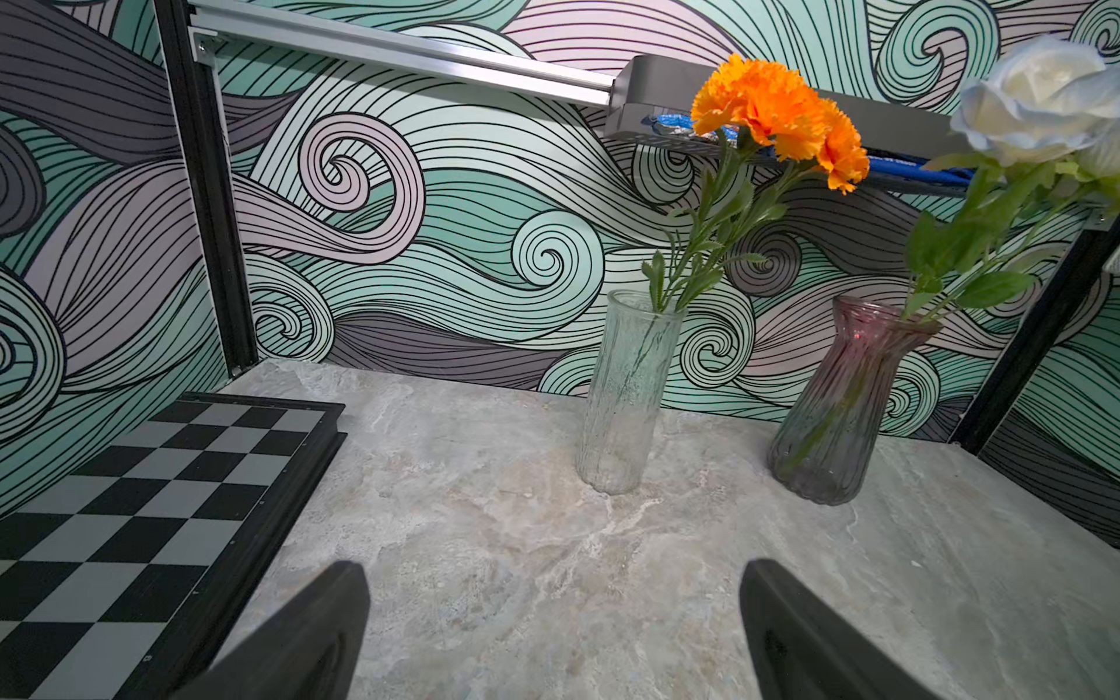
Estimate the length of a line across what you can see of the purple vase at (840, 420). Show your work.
Actual size ≈ 22.3 cm
Edges: (807, 498), (890, 306)
Size in pixels = √((890 − 807)² + (498 − 306)²) = 209 px
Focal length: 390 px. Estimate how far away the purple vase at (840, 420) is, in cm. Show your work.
Distance from the camera = focal length × actual size / size in pixels = 390 × 22.3 / 209 = 41.6 cm
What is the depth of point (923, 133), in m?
0.377
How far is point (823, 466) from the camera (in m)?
0.461
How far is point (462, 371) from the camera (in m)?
0.629
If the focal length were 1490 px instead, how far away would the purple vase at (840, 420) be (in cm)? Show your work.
Distance from the camera = focal length × actual size / size in pixels = 1490 × 22.3 / 209 = 159.0 cm
